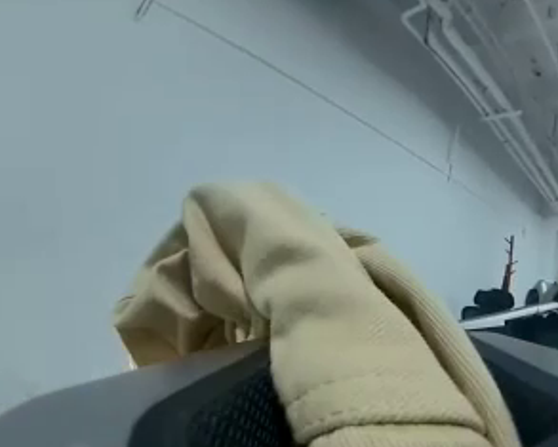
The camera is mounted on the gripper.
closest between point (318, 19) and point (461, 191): Point (318, 19)
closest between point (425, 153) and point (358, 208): Point (358, 208)
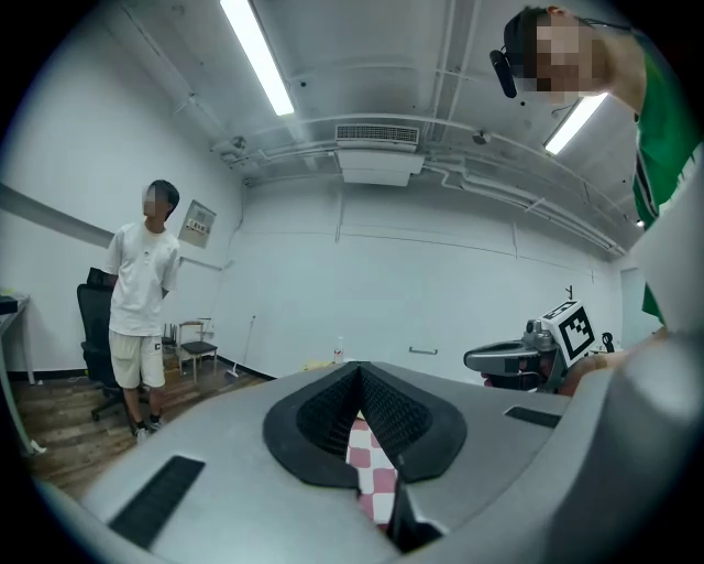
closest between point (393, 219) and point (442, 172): Point (442, 172)
